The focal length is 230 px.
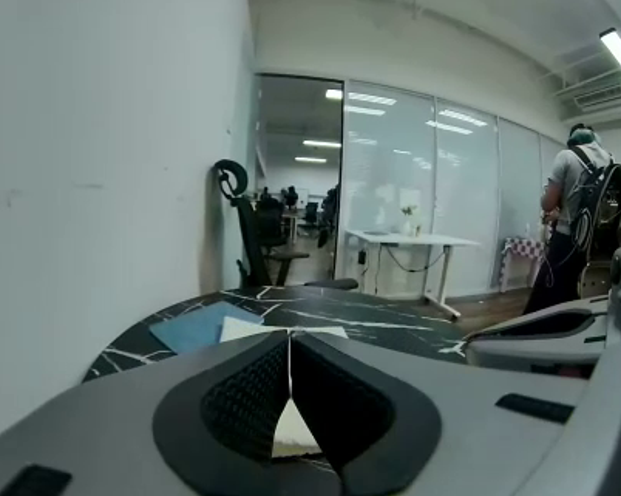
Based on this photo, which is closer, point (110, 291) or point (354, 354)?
point (354, 354)

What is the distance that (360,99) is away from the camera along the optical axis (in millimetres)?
2176

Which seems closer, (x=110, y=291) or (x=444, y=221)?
(x=110, y=291)

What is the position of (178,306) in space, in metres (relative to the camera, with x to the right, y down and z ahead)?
(-0.332, 0.158, 0.536)

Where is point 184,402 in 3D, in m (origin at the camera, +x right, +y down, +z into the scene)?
(-0.034, 0.045, 0.055)

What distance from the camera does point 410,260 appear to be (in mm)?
2441

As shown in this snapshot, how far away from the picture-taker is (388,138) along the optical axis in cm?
231.1

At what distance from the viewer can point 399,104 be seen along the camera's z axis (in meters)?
2.23

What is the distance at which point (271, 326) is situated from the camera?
20.69 inches

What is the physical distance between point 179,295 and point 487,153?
3534 mm

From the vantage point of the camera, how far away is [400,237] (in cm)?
210.5

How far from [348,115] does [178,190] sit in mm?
2153

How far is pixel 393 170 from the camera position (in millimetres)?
2393

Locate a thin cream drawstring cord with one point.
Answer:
(289, 376)

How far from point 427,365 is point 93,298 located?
1.505ft

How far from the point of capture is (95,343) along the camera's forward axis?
0.29 metres

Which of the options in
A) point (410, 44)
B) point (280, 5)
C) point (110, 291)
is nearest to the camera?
point (110, 291)

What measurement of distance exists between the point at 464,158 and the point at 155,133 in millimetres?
3145
